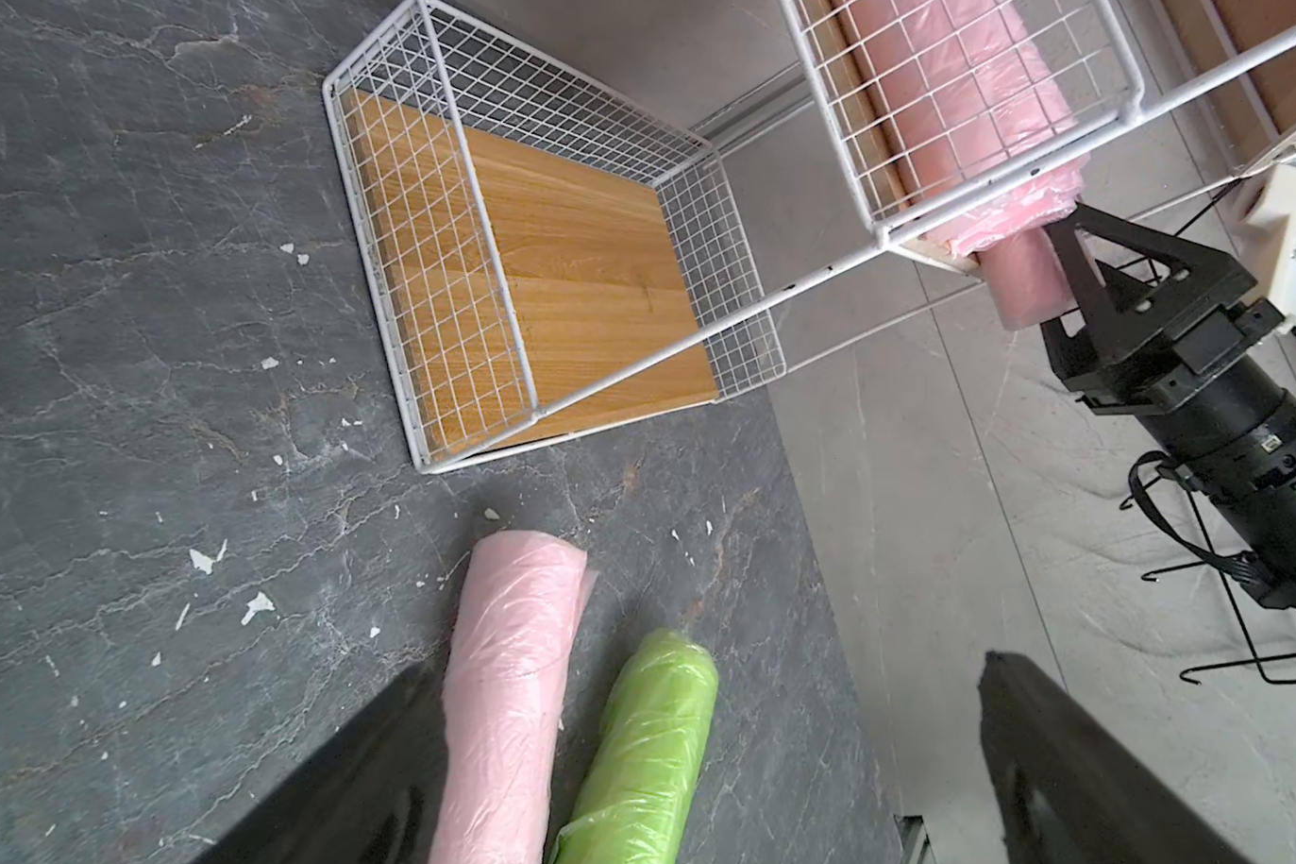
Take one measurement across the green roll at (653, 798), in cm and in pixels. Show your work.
Actual size ≈ 5.1 cm
Edge pixels: (587, 778), (689, 810)
Size in pixels = sqrt((689 - 587)^2 + (810 - 778)^2) = 107 px
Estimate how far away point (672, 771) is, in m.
0.312
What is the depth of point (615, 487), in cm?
42.4
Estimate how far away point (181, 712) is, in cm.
20.5
